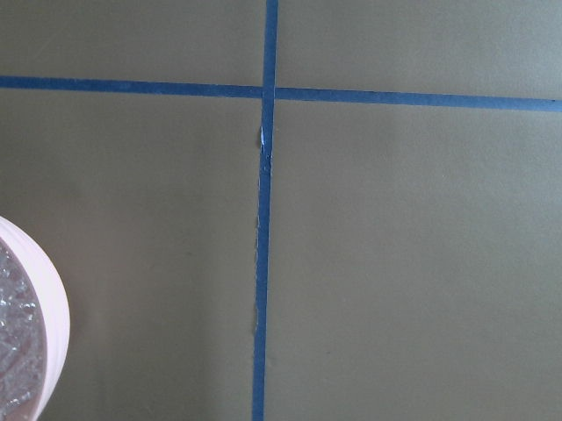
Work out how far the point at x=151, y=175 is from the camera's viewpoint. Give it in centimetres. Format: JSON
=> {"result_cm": 34.4}
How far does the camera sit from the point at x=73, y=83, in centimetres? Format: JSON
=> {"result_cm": 34.1}
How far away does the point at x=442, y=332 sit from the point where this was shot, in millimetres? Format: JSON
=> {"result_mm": 354}
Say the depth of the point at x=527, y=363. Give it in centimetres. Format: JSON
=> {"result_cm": 35.7}
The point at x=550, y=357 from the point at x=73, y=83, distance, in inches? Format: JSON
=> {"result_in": 18.7}
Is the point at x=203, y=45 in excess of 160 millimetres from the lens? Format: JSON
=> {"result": true}
